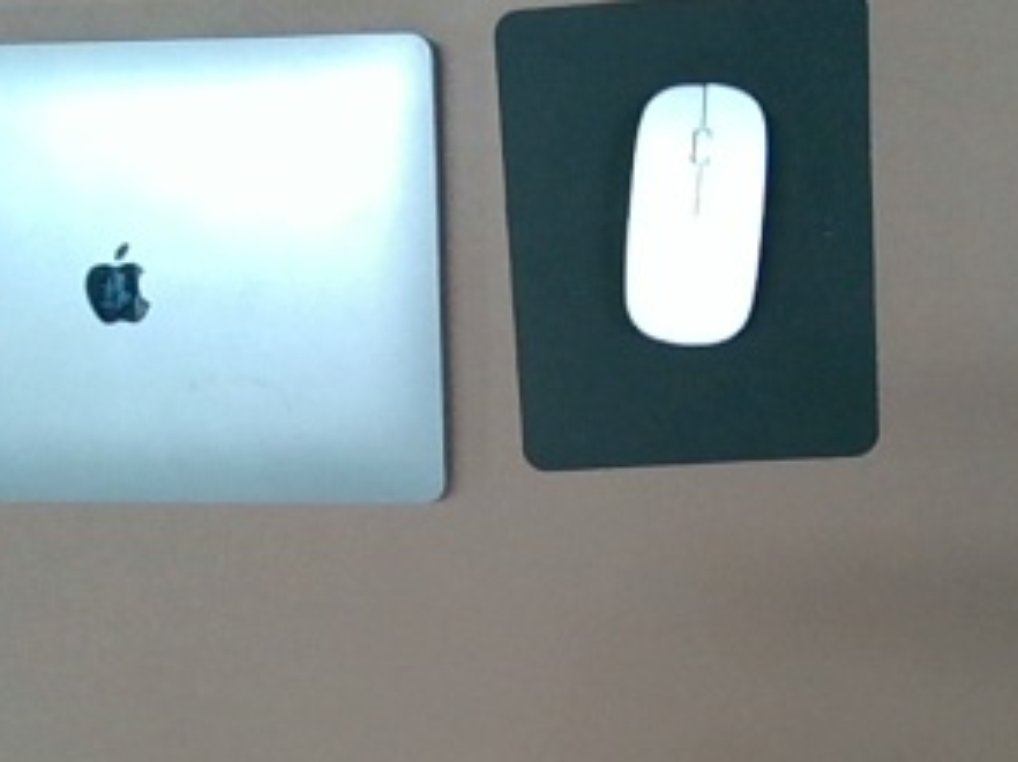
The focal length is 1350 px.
**Question:** Which appears later when sweeping across the photo from left to right, the silver laptop or the mouse? Answer in JSON.
**Answer:** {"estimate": "the mouse"}

**Question:** After rotating the image 180 degrees, would the silver laptop be shown higher than the mouse? Answer in JSON.
**Answer:** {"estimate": "yes"}

**Question:** Would sliding the mouse a little leftward in the image bring it nearer to the silver laptop? Answer in JSON.
**Answer:** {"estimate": "yes"}

**Question:** If someone assumed the silver laptop was exactly as large as the mouse, would they underestimate or overestimate the size of the silver laptop? Answer in JSON.
**Answer:** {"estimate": "underestimate"}

